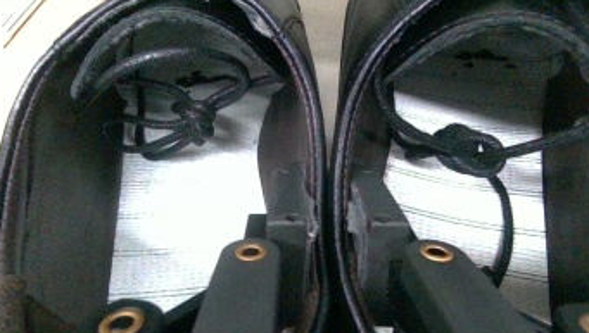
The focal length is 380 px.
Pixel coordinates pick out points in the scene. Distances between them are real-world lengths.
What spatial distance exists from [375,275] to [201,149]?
174 mm

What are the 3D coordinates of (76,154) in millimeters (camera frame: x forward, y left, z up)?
(167, 99, 5)

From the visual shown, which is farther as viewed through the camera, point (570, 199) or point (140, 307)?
point (570, 199)

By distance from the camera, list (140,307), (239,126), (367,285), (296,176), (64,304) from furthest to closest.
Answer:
(239,126)
(64,304)
(296,176)
(367,285)
(140,307)

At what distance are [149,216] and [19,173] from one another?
111mm

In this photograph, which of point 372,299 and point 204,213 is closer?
point 372,299

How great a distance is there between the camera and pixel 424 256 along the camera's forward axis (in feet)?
0.237

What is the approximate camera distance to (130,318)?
0.059m

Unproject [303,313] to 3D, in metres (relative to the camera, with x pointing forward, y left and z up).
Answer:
(0.082, -0.002, -0.032)

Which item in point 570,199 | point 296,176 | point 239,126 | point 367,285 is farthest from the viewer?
point 239,126

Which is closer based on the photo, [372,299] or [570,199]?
[372,299]

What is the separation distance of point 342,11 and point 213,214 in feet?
0.595

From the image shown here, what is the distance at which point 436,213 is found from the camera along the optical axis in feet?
0.701

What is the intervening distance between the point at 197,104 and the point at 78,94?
0.056 m

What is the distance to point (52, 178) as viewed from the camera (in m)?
0.145

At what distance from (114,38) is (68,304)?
10.4 centimetres

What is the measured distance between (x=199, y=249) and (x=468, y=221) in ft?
0.500

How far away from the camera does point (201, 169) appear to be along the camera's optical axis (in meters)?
0.230

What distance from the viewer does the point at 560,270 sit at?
0.619 ft

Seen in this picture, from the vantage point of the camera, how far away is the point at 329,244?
0.299 ft

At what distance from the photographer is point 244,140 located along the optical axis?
0.778 ft

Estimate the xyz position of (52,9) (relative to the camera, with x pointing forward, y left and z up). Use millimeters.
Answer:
(334, 218, 142)

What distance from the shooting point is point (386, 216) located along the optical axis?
0.082 m
